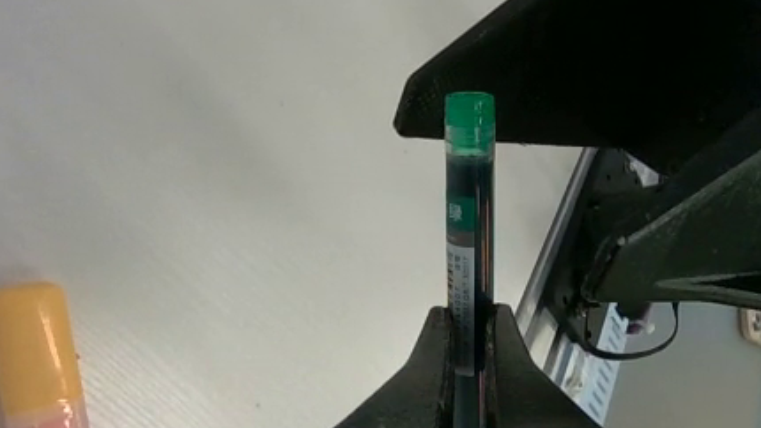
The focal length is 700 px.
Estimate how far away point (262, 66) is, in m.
0.341
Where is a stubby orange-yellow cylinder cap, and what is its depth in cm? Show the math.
Pixel: (29, 319)
Endpoints: (21, 286), (43, 409)
Apparent span = sqrt((43 - 21)^2 + (409 - 286)^2) = 125 px
Physical span ≈ 4.2 cm
Distance from the camera = focal length * physical span / apparent span = 700 * 4.2 / 125 = 23.5 cm
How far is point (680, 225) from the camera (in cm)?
10.9
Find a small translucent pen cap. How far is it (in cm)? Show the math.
Pixel: (469, 112)
Endpoints: (469, 92), (469, 152)
Apparent span = 152 - 92 = 60 px
Physical span ≈ 1.0 cm
Distance from the camera = focal length * physical span / apparent span = 700 * 1.0 / 60 = 11.7 cm
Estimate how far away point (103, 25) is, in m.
0.280
